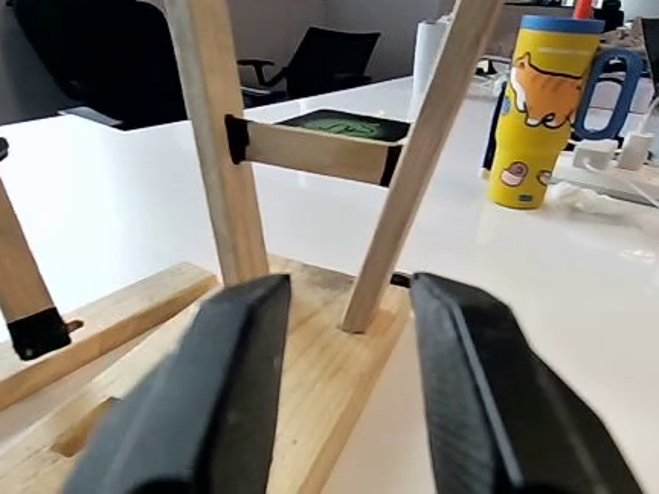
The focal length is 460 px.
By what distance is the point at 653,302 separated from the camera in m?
0.388

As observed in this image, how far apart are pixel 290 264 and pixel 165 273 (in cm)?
9.7

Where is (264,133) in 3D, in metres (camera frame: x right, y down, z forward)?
(-0.040, -0.071, 0.294)

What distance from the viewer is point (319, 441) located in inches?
8.47

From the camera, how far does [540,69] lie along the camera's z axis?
495mm

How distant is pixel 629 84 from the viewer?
0.503m

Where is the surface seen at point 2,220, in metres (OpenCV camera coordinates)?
(-0.171, -0.014, 0.248)

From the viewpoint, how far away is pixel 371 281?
283mm

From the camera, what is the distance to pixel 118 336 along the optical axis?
30.8cm

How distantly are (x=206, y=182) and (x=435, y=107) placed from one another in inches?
5.94

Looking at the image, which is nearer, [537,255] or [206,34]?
[206,34]

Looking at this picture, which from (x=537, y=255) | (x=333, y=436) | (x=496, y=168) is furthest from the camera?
(x=496, y=168)

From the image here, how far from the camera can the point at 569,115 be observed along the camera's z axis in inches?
20.16

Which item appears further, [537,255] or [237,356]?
[537,255]

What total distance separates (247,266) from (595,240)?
382 mm

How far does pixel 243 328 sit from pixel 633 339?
0.368m

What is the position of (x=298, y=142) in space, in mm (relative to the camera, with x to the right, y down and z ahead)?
(-19, -64, 289)

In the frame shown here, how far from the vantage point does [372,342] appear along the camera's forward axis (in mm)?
288

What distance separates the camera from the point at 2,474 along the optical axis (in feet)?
0.658

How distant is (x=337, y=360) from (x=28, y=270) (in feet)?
0.579

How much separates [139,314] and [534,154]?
0.451m

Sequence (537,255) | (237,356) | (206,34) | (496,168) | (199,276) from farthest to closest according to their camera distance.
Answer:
(496,168)
(537,255)
(199,276)
(206,34)
(237,356)

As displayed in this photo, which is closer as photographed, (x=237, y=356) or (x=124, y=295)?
(x=237, y=356)
